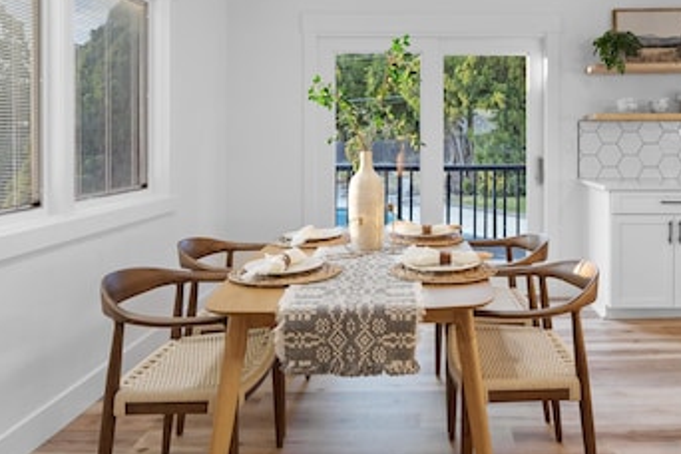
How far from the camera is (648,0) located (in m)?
3.93

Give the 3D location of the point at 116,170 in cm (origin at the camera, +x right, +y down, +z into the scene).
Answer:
(-111, -30, 331)

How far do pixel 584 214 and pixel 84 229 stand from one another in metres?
3.12

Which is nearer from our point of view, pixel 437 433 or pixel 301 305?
pixel 301 305

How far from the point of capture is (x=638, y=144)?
4.10m

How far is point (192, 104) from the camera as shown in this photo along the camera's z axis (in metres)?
3.89

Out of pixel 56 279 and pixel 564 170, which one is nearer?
pixel 56 279

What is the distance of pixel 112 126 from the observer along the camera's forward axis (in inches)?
128

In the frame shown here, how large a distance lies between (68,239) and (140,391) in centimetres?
106

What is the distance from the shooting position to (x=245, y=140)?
14.6 feet

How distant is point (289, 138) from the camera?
4420 millimetres

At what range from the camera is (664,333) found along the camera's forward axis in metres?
3.46

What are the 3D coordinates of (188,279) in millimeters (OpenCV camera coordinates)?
(-480, 161, 2143)

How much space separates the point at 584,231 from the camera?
13.8 ft

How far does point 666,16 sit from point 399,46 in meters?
2.92

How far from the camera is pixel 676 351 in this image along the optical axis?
10.4 ft

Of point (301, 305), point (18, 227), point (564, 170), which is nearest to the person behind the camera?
point (301, 305)

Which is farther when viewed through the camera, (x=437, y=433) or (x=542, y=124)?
(x=542, y=124)

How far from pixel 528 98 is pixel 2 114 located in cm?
319

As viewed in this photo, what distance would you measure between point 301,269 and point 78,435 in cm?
132

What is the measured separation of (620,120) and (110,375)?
3.53 m

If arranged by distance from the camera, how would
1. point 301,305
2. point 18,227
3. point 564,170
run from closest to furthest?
point 301,305
point 18,227
point 564,170

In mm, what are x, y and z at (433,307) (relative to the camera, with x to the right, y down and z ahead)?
(247, 205, 1609)
